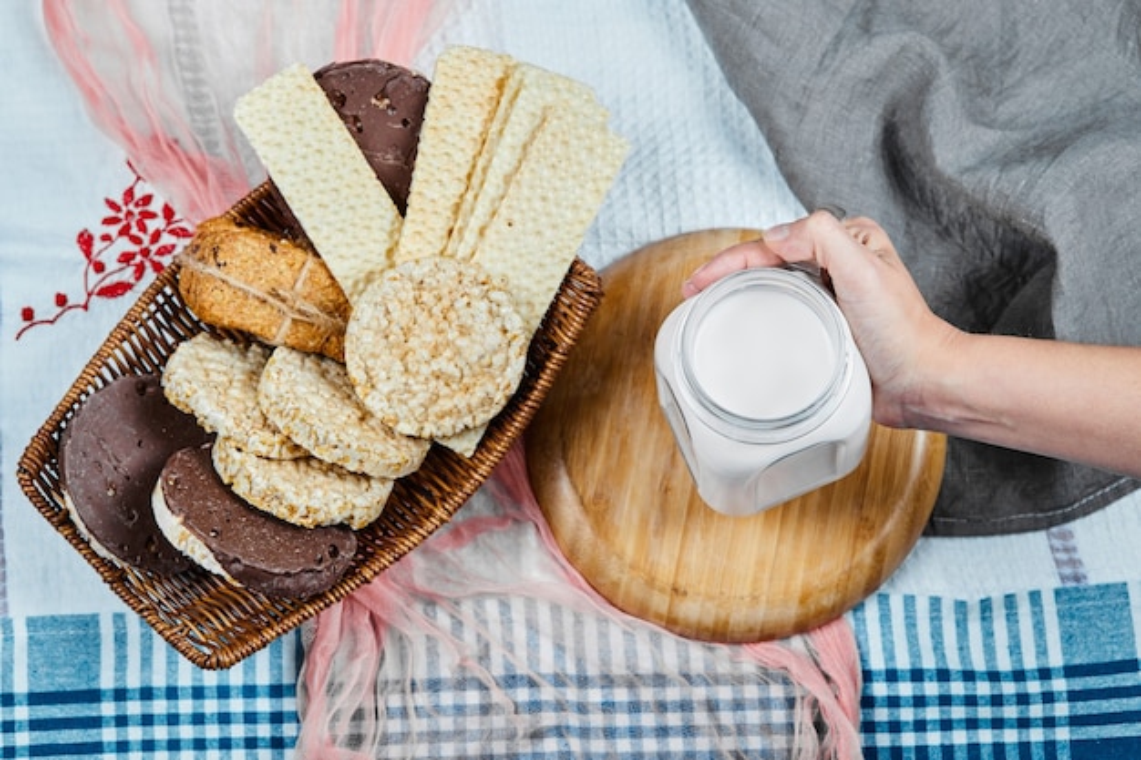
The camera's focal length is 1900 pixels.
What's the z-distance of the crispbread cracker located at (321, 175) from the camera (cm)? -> 94.4 centimeters
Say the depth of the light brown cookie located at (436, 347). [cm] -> 92.5 centimeters
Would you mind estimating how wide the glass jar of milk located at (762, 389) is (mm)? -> 96 millimeters
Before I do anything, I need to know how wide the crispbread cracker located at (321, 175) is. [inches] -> 1.7 inches
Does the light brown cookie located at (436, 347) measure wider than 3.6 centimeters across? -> yes
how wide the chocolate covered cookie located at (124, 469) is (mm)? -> 93 millimeters
